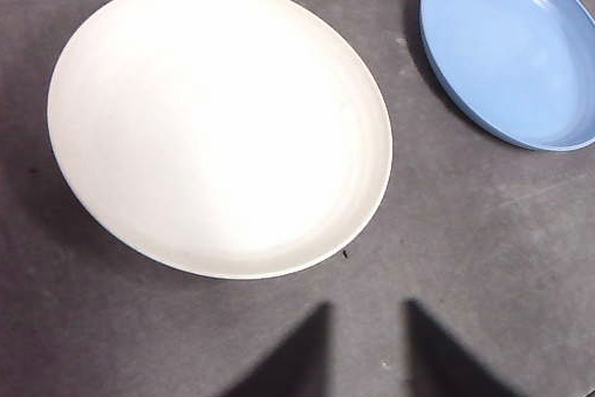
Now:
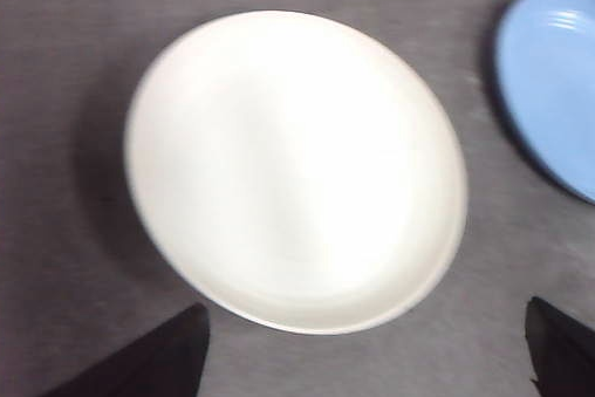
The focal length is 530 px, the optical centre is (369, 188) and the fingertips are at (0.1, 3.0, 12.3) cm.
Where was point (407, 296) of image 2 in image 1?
[341, 240]
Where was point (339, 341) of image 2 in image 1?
[279, 290]
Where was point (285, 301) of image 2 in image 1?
[219, 254]
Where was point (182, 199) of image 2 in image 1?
[108, 165]
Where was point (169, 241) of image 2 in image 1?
[97, 205]
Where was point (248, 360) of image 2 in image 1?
[187, 313]
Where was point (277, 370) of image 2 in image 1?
[216, 321]
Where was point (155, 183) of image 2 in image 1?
[78, 150]
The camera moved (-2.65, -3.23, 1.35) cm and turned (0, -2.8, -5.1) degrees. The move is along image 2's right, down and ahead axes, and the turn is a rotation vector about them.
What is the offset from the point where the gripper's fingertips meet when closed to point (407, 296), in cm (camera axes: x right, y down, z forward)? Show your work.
Match in image 1: (341, 240)
Lens distortion: small
With the camera's turn undone = (341, 240) rotated by (0, 2.8, 5.1) degrees = (362, 238)
Parallax in y = 238 − 296 = -58 px
Pixels from centre = 238 − 188 = 50 px
Depth = (focal length × move down − pixels from centre × move ahead) ÷ parallax = (530 × (-3.23) − 50 × 1.35) ÷ (-58) = (-1711.9 − 67.5) ÷ (-58) = -1779.4 ÷ (-58) = 30.7 cm
Right of the camera = (x − centre x) × depth ÷ focal length = (407 − 369) × 30.7 ÷ 530 = 2.2 cm
Down from the camera = (y − centre y) × depth ÷ focal length = (296 − 188) × 30.7 ÷ 530 = 6.3 cm
Offset = (right, down, depth) − fingertips = (2.2, 6.3, 30.7) − (0.1, 3.0, 12.3) = (2.1, 3.3, 18.4) cm
Would the fingertips close on that exact spot? no
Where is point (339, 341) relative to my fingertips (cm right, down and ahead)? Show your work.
Match in image 1: (279, 290)
Lens distortion: small
With the camera's turn undone = (279, 290) rotated by (0, 2.8, 5.1) degrees = (297, 282)
Parallax in y = 282 − 341 = -59 px
Pixels from centre = 282 − 188 = 94 px
Depth = (focal length × move down − pixels from centre × move ahead) ÷ parallax = (530 × (-3.23) − 94 × 1.35) ÷ (-59) = (-1711.9 − 126.9) ÷ (-59) = -1838.8 ÷ (-59) = 31.2 cm
Right of the camera = (x − centre x) × depth ÷ focal length = (339 − 369) × 31.2 ÷ 530 = -1.8 cm
Down from the camera = (y − centre y) × depth ÷ focal length = (341 − 188) × 31.2 ÷ 530 = 9.0 cm
Offset = (right, down, depth) − fingertips = (-1.8, 9.0, 31.2) − (0.1, 3.0, 12.3) = (-1.9, 6.0, 18.9) cm
Would the fingertips close on that exact spot? no
